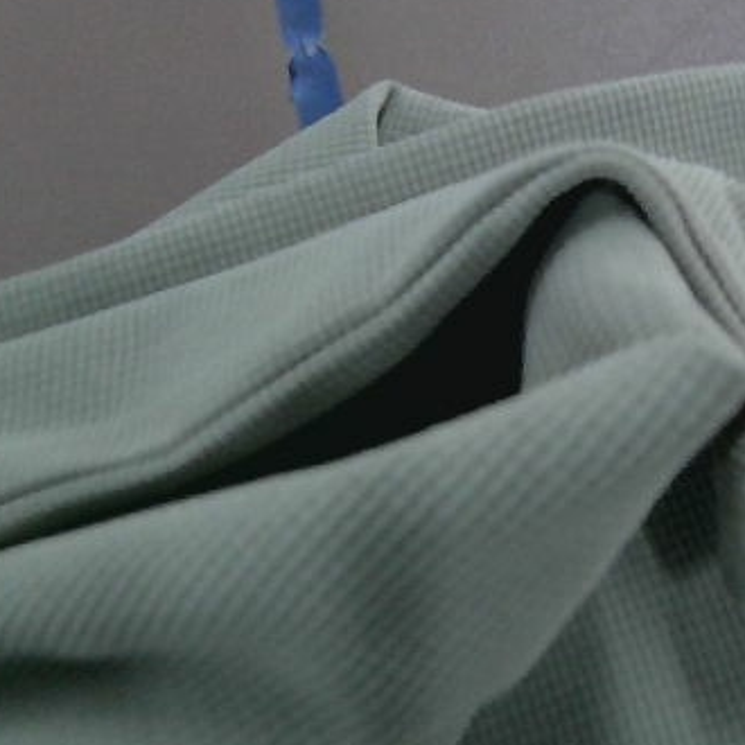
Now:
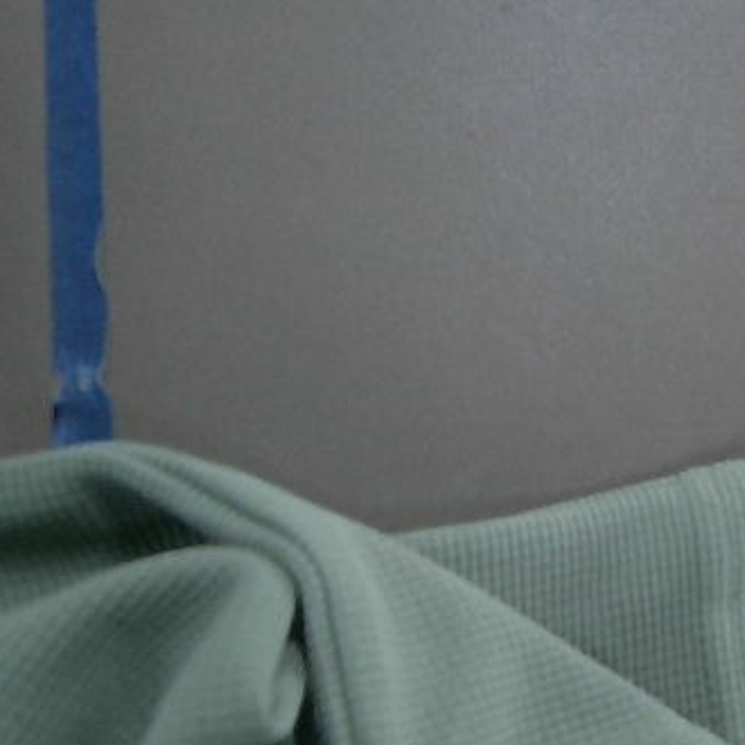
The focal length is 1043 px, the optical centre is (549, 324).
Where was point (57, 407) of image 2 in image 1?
[292, 70]
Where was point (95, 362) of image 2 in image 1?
[317, 33]
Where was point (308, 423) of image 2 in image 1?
[499, 48]
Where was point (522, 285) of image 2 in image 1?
out of view
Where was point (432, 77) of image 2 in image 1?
out of view
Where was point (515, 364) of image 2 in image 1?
out of view
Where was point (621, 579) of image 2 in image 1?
out of view
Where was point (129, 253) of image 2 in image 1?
out of view
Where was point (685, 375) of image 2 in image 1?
out of view
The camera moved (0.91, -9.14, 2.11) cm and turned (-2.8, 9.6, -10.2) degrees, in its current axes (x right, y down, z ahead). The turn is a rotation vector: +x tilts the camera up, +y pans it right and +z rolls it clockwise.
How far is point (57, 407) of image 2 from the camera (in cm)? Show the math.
Same point in image 1: (292, 70)
Lens distortion: small
Corrected for the turn = (292, 70) rotated by (2.8, -9.6, 10.2) degrees = (151, -61)
Shift in y = -61 - 407 = -468 px
Pixels from centre = -61 - 324 = -385 px
Depth = (focal length × move down - pixels from centre × move ahead) / shift = (1043 × (-9.14) - (-385) × 2.11) / (-468) = (-9533.02 - (-812.35)) / (-468) = -8720.67 / (-468) = 18.6 cm
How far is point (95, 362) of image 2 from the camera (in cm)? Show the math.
Same point in image 1: (317, 33)
Lens distortion: small
Corrected for the turn = (317, 33) rotated by (2.8, -9.6, 10.2) degrees = (185, -94)
Shift in y = -94 - 362 = -456 px
Pixels from centre = -94 - 324 = -418 px
Depth = (focal length × move down - pixels from centre × move ahead) / shift = (1043 × (-9.14) - (-418) × 2.11) / (-456) = (-9533.02 - (-881.98)) / (-456) = -8651.04 / (-456) = 19.0 cm
